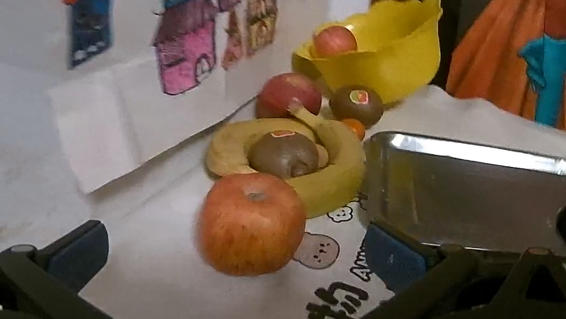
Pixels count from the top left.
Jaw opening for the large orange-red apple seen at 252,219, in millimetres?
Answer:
About 65 millimetres.
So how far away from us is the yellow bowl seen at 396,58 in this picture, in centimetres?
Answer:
About 45.1 centimetres.
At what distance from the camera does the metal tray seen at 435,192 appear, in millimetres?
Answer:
About 344 millimetres.
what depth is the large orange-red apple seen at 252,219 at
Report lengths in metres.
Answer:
About 0.224 metres.
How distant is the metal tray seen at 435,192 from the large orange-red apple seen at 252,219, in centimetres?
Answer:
About 21.7 centimetres.
